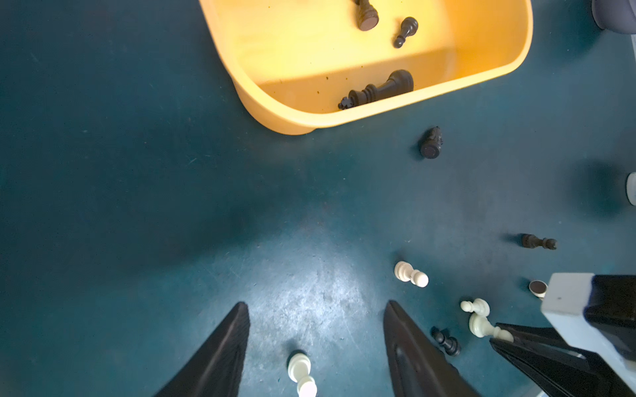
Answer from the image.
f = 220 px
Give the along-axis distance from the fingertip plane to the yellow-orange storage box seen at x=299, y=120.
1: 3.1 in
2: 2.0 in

2

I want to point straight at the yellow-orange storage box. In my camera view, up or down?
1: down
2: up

2

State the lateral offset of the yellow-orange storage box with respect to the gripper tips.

Left 0.3 in

